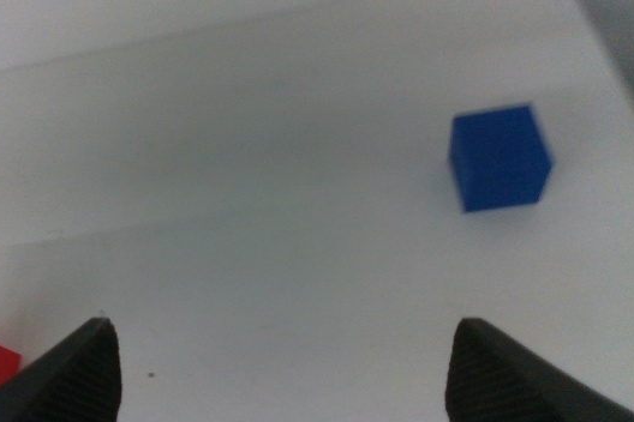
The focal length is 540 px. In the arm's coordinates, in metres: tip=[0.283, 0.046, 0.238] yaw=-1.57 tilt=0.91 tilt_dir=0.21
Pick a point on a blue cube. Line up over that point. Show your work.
Blue cube: pixel (501, 162)
Spot straight below the gripper: below the image
Gap right in the image ≈ 0.099 m
Gap up in the image ≈ 0.169 m
Image right, in the arm's axes = (cos(yaw), sin(yaw)) = (cos(-1.57), sin(-1.57)) = (0.001, -1.000)
Image up, in the arm's axes = (-sin(yaw), cos(yaw)) = (1.000, 0.001)
Move = gap right × image right + gap up × image up = 0.099 × (0.001, -1.000) + 0.169 × (1.000, 0.001) = (0.169, -0.099) m
New position = tip + move = (0.283, 0.046) + (0.169, -0.099) = (0.452, -0.053) m
Length of the move = √(0.169² + (-0.099)²) = 0.196 m
Lined up to begin with (within 0.02 m)? 0.196 ≥ 0.02, so no
